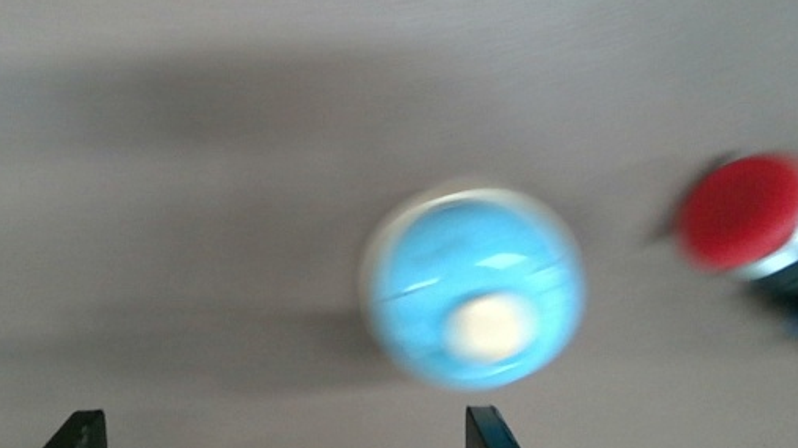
(1) Depth estimate for the blue bell at (477, 288), please. I need it in centimetres.
Solution: Somewhere near 16.8 cm.
(2) Can you confirm the jaws are lined up with the blue bell at (477, 288) to within 3 cm? (yes/no)
Solution: no
